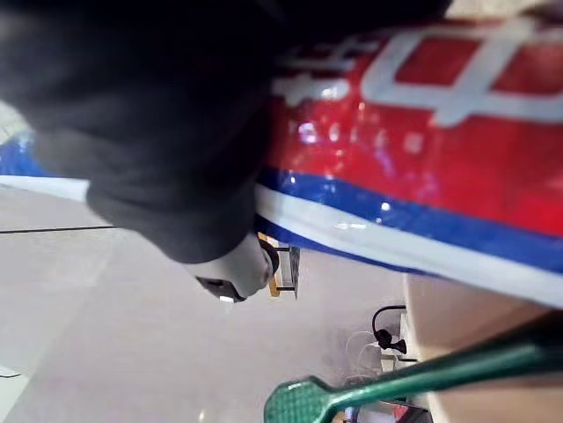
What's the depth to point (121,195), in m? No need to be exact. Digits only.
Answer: 0.06
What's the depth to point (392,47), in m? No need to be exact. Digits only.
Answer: 0.05
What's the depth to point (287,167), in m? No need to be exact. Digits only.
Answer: 0.07
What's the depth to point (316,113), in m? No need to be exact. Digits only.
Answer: 0.06
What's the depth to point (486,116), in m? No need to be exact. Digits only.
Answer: 0.05
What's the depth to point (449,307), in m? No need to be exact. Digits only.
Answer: 0.09
